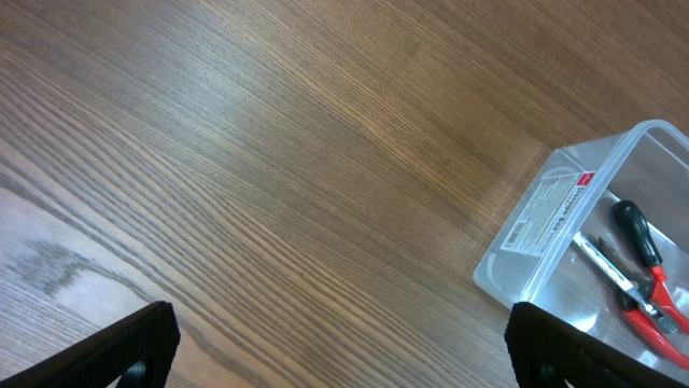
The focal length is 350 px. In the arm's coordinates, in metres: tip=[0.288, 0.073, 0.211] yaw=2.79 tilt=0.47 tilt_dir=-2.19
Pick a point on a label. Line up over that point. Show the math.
Label: at (544, 216)
Where the gripper would land: (310, 230)
Gap right in the image ≈ 0.188 m
Gap up in the image ≈ 0.017 m
Image right, in the arm's axes = (cos(yaw), sin(yaw)) = (cos(2.79), sin(2.79)) = (-0.939, 0.344)
Image up, in the arm's axes = (-sin(yaw), cos(yaw)) = (-0.344, -0.939)
Move = gap right × image right + gap up × image up = 0.188 × (-0.939, 0.344) + 0.017 × (-0.344, -0.939) = (-0.182, 0.049) m
Goal = tip + move = (0.288, 0.073) + (-0.182, 0.049) = (0.106, 0.122) m
Length of the move = √((-0.182)² + 0.049²) = 0.188 m
Lined up already (within 0.02 m)? 0.188 ≥ 0.02, so no
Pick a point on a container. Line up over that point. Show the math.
Container: at (573, 206)
Where the gripper would land: (310, 230)
Gap right in the image ≈ 0.187 m
Gap up in the image ≈ 0.026 m
Image right, in the arm's axes = (cos(yaw), sin(yaw)) = (cos(2.79), sin(2.79)) = (-0.939, 0.344)
Image up, in the arm's axes = (-sin(yaw), cos(yaw)) = (-0.344, -0.939)
Move = gap right × image right + gap up × image up = 0.187 × (-0.939, 0.344) + 0.026 × (-0.344, -0.939) = (-0.185, 0.040) m
Goal = tip + move = (0.288, 0.073) + (-0.185, 0.040) = (0.103, 0.113) m
Length of the move = √((-0.185)² + 0.040²) = 0.189 m
Lined up already (within 0.02 m)? 0.189 ≥ 0.02, so no
